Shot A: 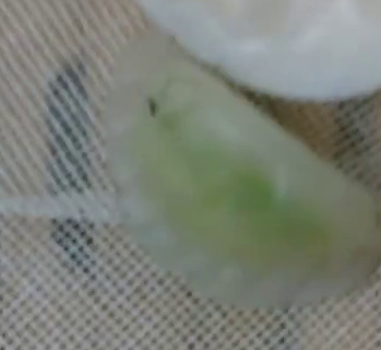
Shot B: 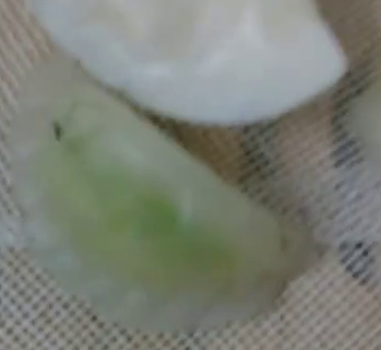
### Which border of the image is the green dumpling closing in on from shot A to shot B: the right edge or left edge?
Left edge.

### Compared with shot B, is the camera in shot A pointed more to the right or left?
Left.

